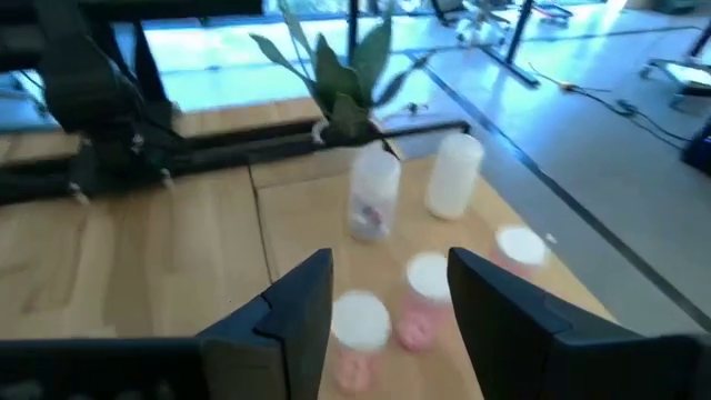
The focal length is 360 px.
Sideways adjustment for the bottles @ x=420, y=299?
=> right by 1.7 cm
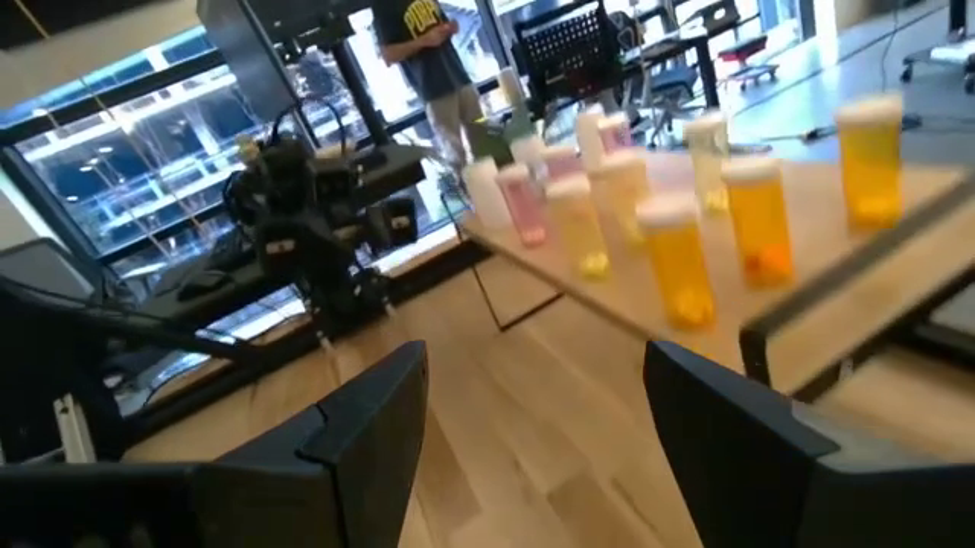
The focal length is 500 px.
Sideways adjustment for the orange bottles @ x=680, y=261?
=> right by 7.0 cm
